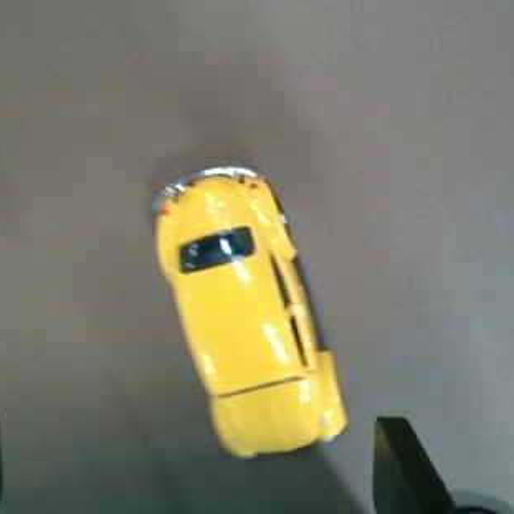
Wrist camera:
Lengthwise, the car near 245,316 comes in at around 101 mm.
The estimated width of the car near 245,316 is 43 mm.
The scene depth at the car near 245,316 is 210 mm.
